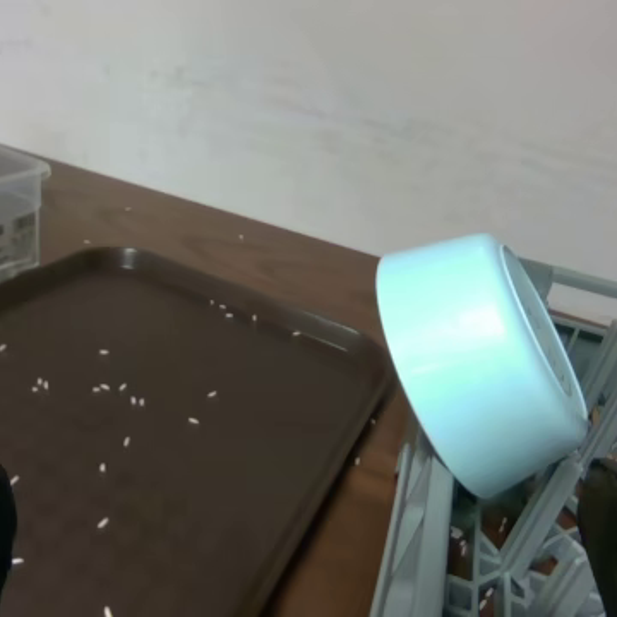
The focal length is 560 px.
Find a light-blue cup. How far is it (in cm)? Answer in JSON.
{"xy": [485, 376], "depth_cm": 19.9}
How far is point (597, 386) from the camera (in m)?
0.42
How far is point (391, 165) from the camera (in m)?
0.59
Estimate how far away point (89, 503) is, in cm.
28.9
